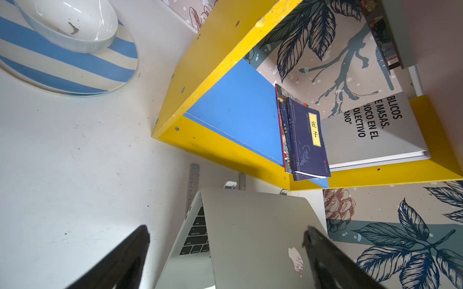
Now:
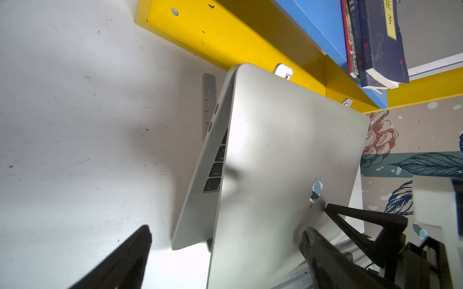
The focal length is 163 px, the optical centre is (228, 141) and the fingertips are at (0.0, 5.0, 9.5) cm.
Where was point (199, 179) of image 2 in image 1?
[177, 247]
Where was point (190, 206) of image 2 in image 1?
[170, 266]
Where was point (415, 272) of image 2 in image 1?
out of view
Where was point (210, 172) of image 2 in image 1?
[185, 242]
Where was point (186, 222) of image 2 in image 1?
[165, 278]
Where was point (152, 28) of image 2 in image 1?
[161, 139]
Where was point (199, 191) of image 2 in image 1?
[176, 255]
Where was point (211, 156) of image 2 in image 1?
[185, 232]
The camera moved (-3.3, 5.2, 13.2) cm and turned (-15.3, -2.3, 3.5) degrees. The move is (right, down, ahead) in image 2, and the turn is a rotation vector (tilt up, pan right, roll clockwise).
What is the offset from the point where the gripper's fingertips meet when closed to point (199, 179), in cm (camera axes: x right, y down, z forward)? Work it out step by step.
Match in image 1: (177, 247)
Lens distortion: small, but non-square pixels can throw off triangulation
Estimated depth ≈ 15.8 cm
Right of the camera ≈ -2.8 cm
Down from the camera ≈ 3.4 cm
From the fingertips = (right, down, depth) - fingertips = (-2.8, 3.4, 15.8) - (0.0, 5.0, 9.5) = (-2.8, -1.6, 6.3) cm
Is that point where the fingertips would close? no
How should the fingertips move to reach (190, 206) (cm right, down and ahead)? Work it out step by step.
Match in image 1: (170, 266)
Lens distortion: small
Corrected for the turn = (170, 266) rotated by (15.3, 2.3, -3.5) degrees = (190, 209)
Shift in y = 209 - 206 = 3 px, too small to triangulate
Estimated depth ≈ 17.4 cm
Right of the camera ≈ -4.0 cm
Down from the camera ≈ 6.6 cm
From the fingertips = (right, down, depth) - fingertips = (-4.0, 6.6, 17.4) - (0.0, 5.0, 9.5) = (-4.0, 1.6, 7.9) cm
Is that point where the fingertips would close? no
